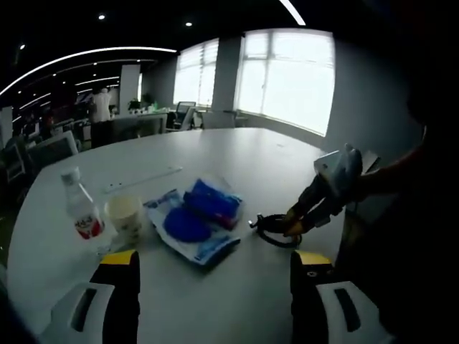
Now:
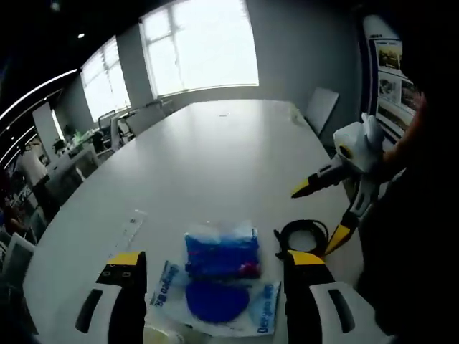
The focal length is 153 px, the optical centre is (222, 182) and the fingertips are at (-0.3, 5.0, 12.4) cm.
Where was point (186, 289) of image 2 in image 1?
[173, 209]
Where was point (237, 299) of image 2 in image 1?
[200, 233]
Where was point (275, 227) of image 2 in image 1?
[261, 213]
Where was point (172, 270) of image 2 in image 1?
[174, 195]
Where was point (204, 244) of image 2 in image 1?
[206, 186]
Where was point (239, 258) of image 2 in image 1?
[222, 208]
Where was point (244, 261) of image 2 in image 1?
[224, 211]
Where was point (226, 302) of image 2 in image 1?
[192, 229]
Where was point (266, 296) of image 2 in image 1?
[221, 241]
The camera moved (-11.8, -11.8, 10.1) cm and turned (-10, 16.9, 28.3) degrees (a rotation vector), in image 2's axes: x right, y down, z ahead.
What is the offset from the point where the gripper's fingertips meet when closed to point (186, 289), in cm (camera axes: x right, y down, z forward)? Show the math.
In image 1: (173, 209)
Lens distortion: too large to triangulate
Depth ~ 23.1 cm
Right of the camera ~ -6.9 cm
Down from the camera ~ 20.3 cm
Offset = (right, down, depth) - fingertips = (-6.9, 20.3, 23.1) - (-0.3, 5.0, 12.4) = (-6.6, 15.3, 10.7) cm
Between the fingers? no
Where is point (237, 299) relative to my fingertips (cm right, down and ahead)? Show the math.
In image 1: (200, 233)
Lens distortion: too large to triangulate
Depth ~ 21.0 cm
Right of the camera ~ 2.7 cm
Down from the camera ~ 20.7 cm
Offset = (right, down, depth) - fingertips = (2.7, 20.7, 21.0) - (-0.3, 5.0, 12.4) = (3.0, 15.7, 8.6) cm
Between the fingers? no
